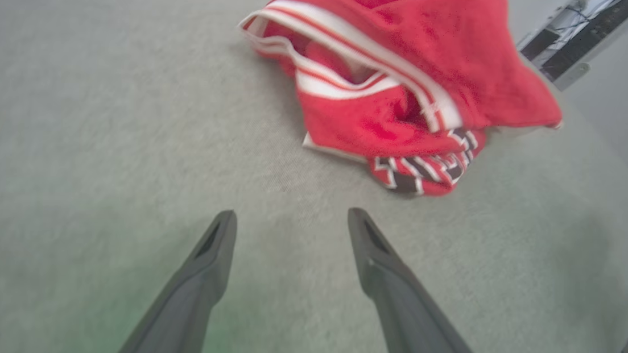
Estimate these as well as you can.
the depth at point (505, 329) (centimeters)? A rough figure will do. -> 19 centimeters
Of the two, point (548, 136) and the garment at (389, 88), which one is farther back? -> point (548, 136)
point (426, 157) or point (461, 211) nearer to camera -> point (426, 157)
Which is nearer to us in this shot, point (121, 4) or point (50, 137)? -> point (50, 137)
